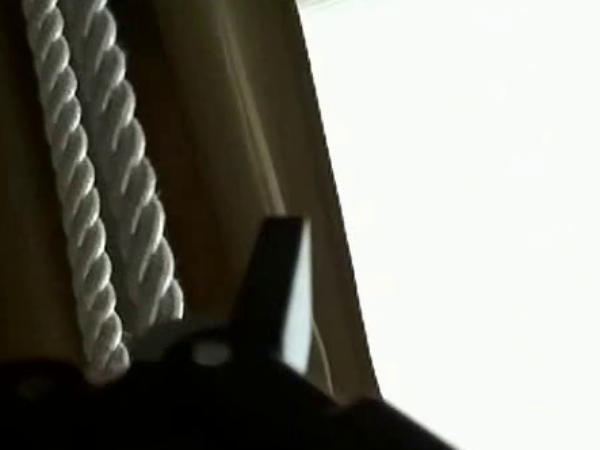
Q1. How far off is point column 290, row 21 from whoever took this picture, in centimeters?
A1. approximately 129.7 cm

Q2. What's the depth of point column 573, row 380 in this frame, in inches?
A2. approximately 49.1 in

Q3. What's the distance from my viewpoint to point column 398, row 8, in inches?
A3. approximately 52.6 in

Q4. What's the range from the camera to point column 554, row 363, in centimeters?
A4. approximately 125.3 cm

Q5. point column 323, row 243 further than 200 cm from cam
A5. no

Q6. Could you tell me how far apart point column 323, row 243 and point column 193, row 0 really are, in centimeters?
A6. approximately 33.4 cm

